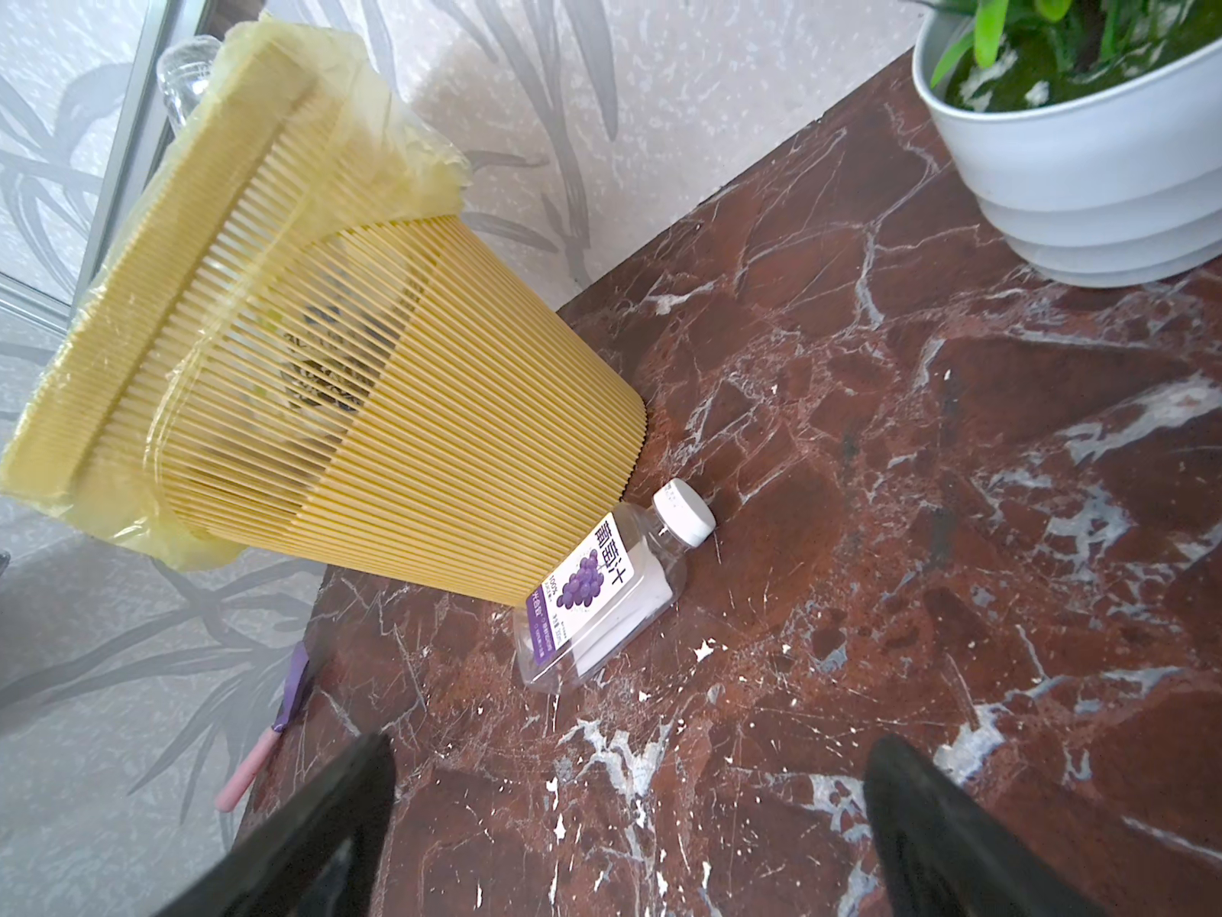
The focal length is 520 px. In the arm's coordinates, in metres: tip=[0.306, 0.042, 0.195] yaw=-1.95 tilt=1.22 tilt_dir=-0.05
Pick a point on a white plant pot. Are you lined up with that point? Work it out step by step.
White plant pot: at (1122, 183)
Where the gripper would land if lowered vertically: (921, 812)
Error right in the image ≈ 0.143 m
Error up in the image ≈ 0.163 m
Image right, in the arm's axes = (cos(yaw), sin(yaw)) = (cos(-1.95), sin(-1.95)) = (-0.370, -0.929)
Image up, in the arm's axes = (-sin(yaw), cos(yaw)) = (0.929, -0.370)
Move = error right × image right + error up × image up = 0.143 × (-0.370, -0.929) + 0.163 × (0.929, -0.370) = (0.099, -0.193) m
New position = tip + move = (0.306, 0.042) + (0.099, -0.193) = (0.405, -0.151) m
Distance to move = √(0.099² + (-0.193)²) = 0.217 m
Lined up (within 0.02 m)? 0.217 ≥ 0.02, so no
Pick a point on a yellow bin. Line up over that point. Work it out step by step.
Yellow bin: at (317, 387)
Where the gripper would land if lowered vertically: (921, 812)
Error right in the image ≈ -0.165 m
Error up in the image ≈ 0.165 m
Image right, in the arm's axes = (cos(yaw), sin(yaw)) = (cos(-1.95), sin(-1.95)) = (-0.370, -0.929)
Image up, in the arm's axes = (-sin(yaw), cos(yaw)) = (0.929, -0.370)
Move = error right × image right + error up × image up = -0.165 × (-0.370, -0.929) + 0.165 × (0.929, -0.370) = (0.214, 0.092) m
New position = tip + move = (0.306, 0.042) + (0.214, 0.092) = (0.520, 0.134) m
Distance to move = √(0.214² + 0.092²) = 0.233 m
Lined up before the move (within 0.02 m)? 0.233 ≥ 0.02, so no
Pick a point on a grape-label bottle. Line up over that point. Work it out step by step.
Grape-label bottle: at (618, 581)
Where the gripper would land if lowered vertically: (921, 812)
Error right in the image ≈ -0.125 m
Error up in the image ≈ 0.117 m
Image right, in the arm's axes = (cos(yaw), sin(yaw)) = (cos(-1.95), sin(-1.95)) = (-0.370, -0.929)
Image up, in the arm's axes = (-sin(yaw), cos(yaw)) = (0.929, -0.370)
Move = error right × image right + error up × image up = -0.125 × (-0.370, -0.929) + 0.117 × (0.929, -0.370) = (0.155, 0.073) m
New position = tip + move = (0.306, 0.042) + (0.155, 0.073) = (0.461, 0.115) m
Distance to move = √(0.155² + 0.073²) = 0.171 m
Lined up before the move (within 0.02 m)? 0.171 ≥ 0.02, so no
